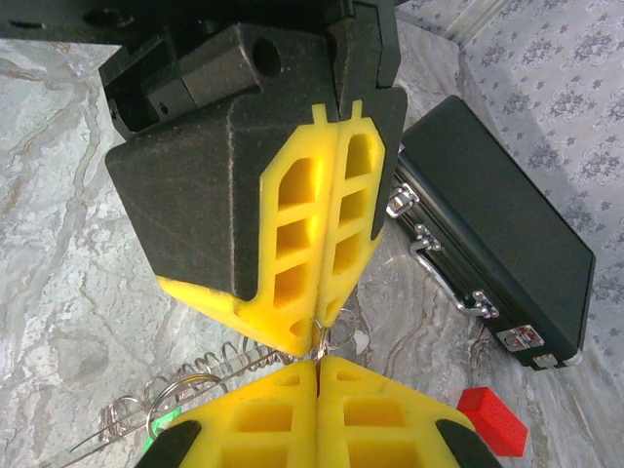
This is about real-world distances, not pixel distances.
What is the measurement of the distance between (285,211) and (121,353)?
23.0 centimetres

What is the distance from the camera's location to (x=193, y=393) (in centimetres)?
26.2

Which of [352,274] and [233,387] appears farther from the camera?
[233,387]

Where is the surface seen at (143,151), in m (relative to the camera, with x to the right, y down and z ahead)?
(-0.034, -0.017, 0.077)

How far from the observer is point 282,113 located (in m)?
0.066

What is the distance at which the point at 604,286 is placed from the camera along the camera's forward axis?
55.9cm

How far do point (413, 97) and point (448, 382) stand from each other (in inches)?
16.12

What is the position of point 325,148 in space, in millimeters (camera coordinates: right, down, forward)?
(2, -17, 78)

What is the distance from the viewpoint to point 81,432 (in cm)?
22.4

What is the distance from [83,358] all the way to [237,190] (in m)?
0.237

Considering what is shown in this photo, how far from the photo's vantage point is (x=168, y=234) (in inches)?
3.19

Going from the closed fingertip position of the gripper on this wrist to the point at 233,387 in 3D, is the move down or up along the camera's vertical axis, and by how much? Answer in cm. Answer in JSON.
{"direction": "down", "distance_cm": 7.7}

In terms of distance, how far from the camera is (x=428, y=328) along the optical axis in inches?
15.52

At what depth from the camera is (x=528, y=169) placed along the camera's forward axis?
65.6 cm

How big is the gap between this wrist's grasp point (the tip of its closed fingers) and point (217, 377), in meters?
0.199

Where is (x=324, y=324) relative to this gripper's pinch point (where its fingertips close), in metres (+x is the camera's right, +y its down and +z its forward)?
(0.002, -0.011, 0.009)

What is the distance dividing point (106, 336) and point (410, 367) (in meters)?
0.263

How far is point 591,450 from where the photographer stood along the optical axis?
1.437 feet

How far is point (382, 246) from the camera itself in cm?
41.1

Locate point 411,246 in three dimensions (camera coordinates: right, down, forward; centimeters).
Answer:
(10.8, 1.3, 41.6)

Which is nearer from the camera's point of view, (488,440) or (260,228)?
(260,228)

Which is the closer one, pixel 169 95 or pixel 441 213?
pixel 169 95

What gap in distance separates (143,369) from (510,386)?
14.90 inches

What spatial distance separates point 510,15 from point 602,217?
0.407 m

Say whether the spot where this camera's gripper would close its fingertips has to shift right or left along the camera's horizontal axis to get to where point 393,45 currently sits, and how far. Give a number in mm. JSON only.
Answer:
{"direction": "right", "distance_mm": 17}

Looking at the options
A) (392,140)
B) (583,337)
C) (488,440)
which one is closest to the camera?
(392,140)

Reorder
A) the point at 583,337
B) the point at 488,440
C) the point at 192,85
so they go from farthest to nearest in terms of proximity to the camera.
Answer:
1. the point at 583,337
2. the point at 488,440
3. the point at 192,85
